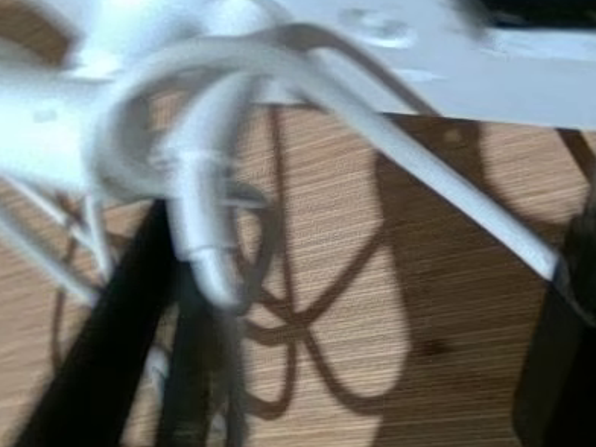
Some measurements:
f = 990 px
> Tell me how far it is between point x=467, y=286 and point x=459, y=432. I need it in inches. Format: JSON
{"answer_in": 1.0}
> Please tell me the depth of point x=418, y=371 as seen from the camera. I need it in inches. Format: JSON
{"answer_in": 7.0}
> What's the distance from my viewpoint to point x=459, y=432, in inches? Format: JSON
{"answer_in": 6.7}
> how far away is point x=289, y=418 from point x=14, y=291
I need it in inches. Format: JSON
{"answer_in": 3.9}
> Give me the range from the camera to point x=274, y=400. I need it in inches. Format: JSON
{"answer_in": 7.7}
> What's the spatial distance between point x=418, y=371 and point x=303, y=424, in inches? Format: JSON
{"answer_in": 1.1}
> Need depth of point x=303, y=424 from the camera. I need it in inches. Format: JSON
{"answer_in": 7.5}
